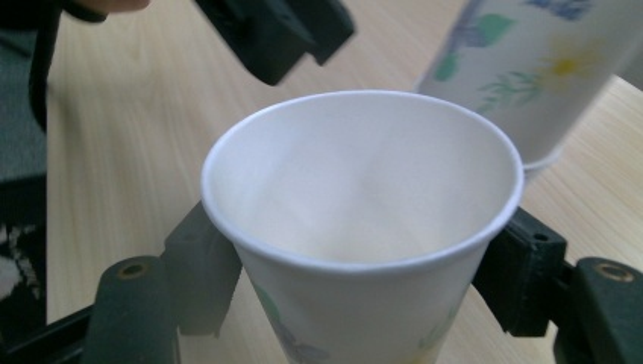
Input: I'm trying to tell which is farther from the camera, the spot at (517, 166) or the spot at (616, 234).
Output: The spot at (616, 234).
Input: What's the camera's distance to the spot at (472, 199)? Report lengths in inches. Roughly is fine.
Output: 3 inches.
Input: How much extra depth does the spot at (570, 25) have over the spot at (487, 197)? Report lengths in inches. Roughly is fine.
Output: 1 inch.
Input: dist the spot at (235, 188) to the spot at (616, 234)? Report lengths in inches. Roughly is fine.
Output: 12 inches.
Input: Looking at this photo, what's the depth of the spot at (235, 188)? Report lengths in inches. Roughly is fine.
Output: 3 inches.
